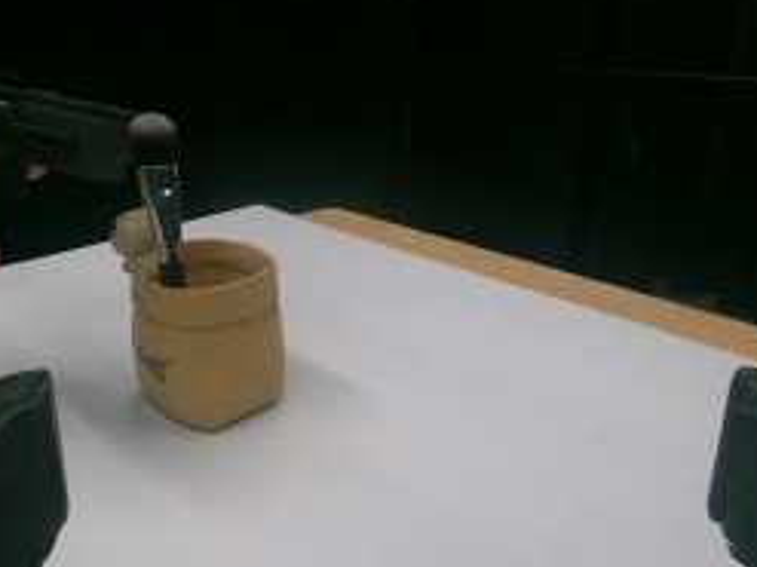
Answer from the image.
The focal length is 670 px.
Can I get the width of the cup? (in m) A rough figure will do.
0.07 m

How far is the cup from me, looking through this camera? (in m) A rough figure will do.
0.31 m

